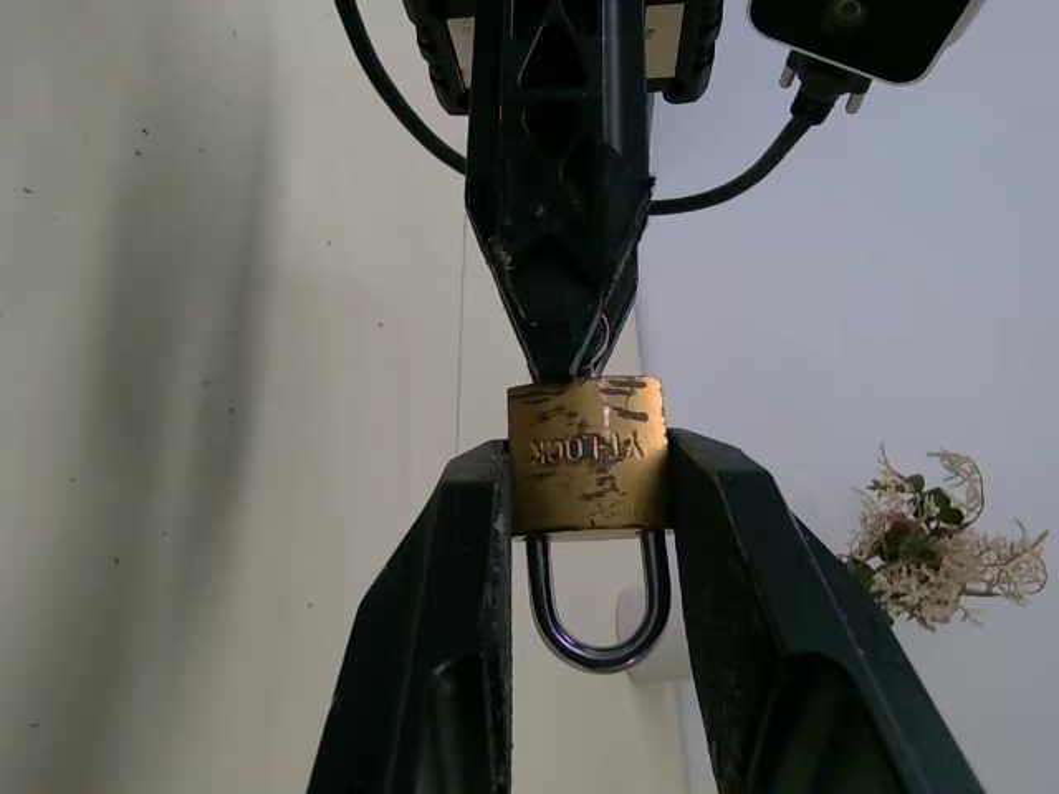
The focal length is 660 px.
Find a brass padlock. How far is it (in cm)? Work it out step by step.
Location: (586, 439)
Endpoints: (584, 378), (592, 537)
Apparent size = sqrt((592 - 584)^2 + (537 - 378)^2) = 159 px
Real size ≈ 2.2 cm
Distance from the camera = focal length * real size / apparent size = 660 * 2.2 / 159 = 9.1 cm
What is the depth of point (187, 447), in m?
0.20
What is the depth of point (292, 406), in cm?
25.1
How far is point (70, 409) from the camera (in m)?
0.17
